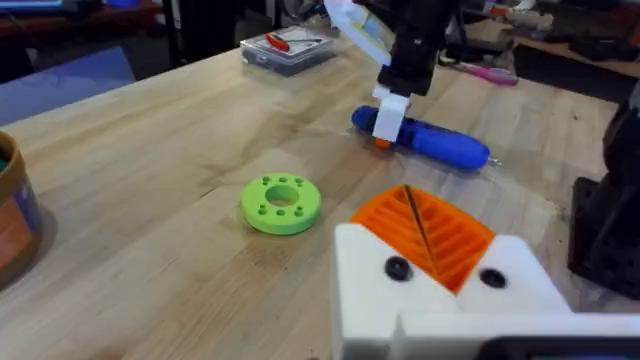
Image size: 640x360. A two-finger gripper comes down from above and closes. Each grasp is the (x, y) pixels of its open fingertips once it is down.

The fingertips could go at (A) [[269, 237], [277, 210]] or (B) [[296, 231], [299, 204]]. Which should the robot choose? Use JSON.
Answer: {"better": "A", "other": "too_narrow"}

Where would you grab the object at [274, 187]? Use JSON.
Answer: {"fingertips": [[238, 198], [296, 238]]}

